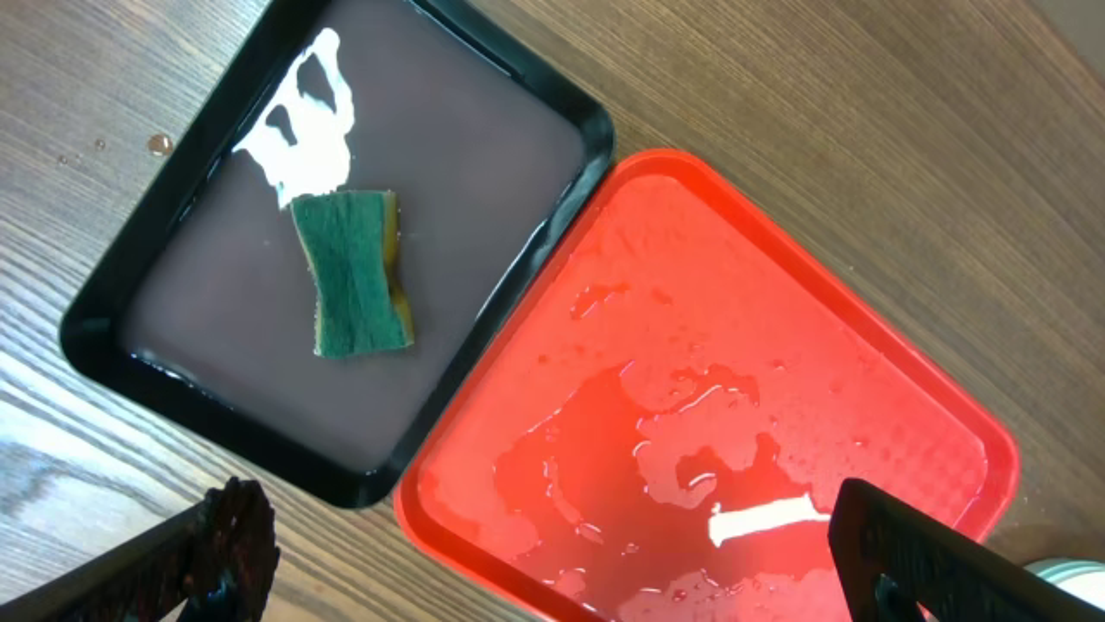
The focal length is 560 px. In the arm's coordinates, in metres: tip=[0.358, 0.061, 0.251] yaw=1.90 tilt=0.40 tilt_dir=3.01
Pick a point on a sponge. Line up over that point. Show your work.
Sponge: at (347, 222)
Spot straight below the gripper: (475, 324)
Offset right in the picture ≈ -0.070 m
Offset up in the picture ≈ 0.061 m
Picture right, in the arm's axes = (cos(yaw), sin(yaw)) = (cos(1.90), sin(1.90)) = (-0.323, 0.946)
Picture up, in the arm's axes = (-sin(yaw), cos(yaw)) = (-0.946, -0.323)
Move = offset right × picture right + offset up × picture up = -0.070 × (-0.323, 0.946) + 0.061 × (-0.946, -0.323) = (-0.035, -0.086) m
Goal = tip + move = (0.358, 0.061) + (-0.035, -0.086) = (0.323, -0.025) m
Distance to move = √((-0.035)² + (-0.086)²) = 0.093 m
Lined up before moving (within 0.02 m)? 0.093 ≥ 0.02, so no
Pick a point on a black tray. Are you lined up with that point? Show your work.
Black tray: at (101, 360)
Spot straight below the gripper: (475, 324)
Offset right in the picture ≈ -0.202 m
Offset up in the picture ≈ -0.014 m
Picture right, in the arm's axes = (cos(yaw), sin(yaw)) = (cos(1.90), sin(1.90)) = (-0.323, 0.946)
Picture up, in the arm's axes = (-sin(yaw), cos(yaw)) = (-0.946, -0.323)
Move = offset right × picture right + offset up × picture up = -0.202 × (-0.323, 0.946) + (-0.014) × (-0.946, -0.323) = (0.078, -0.187) m
Goal = tip + move = (0.358, 0.061) + (0.078, -0.187) = (0.436, -0.126) m
Distance to move = √(0.078² + (-0.187)²) = 0.203 m
Lined up (within 0.02 m)? 0.203 ≥ 0.02, so no
